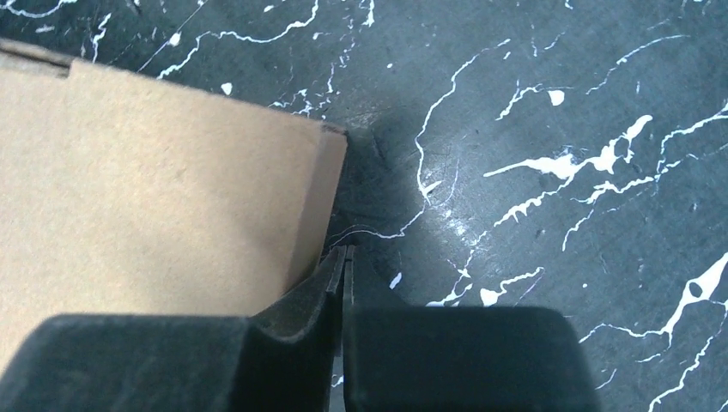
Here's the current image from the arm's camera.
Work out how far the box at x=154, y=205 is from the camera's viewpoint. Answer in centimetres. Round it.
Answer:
9 cm
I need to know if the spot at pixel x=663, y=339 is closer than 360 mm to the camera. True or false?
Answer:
true
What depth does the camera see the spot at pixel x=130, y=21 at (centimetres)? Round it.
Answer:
14 cm
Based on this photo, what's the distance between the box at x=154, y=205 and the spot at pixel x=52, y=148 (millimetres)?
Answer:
27 mm
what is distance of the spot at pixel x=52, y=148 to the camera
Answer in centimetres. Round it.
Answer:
9 cm
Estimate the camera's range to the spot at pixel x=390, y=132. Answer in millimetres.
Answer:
145 mm
